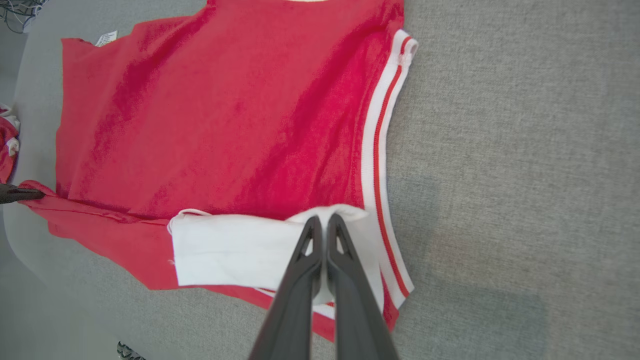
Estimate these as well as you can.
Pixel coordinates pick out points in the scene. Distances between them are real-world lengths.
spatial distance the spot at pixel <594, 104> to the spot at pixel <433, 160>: 0.086 metres
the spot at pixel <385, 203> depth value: 0.149 metres
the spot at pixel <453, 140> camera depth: 0.142 metres
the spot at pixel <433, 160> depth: 0.145 metres
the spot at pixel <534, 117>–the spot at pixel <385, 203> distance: 0.093 metres
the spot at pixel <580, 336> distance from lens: 0.120 metres
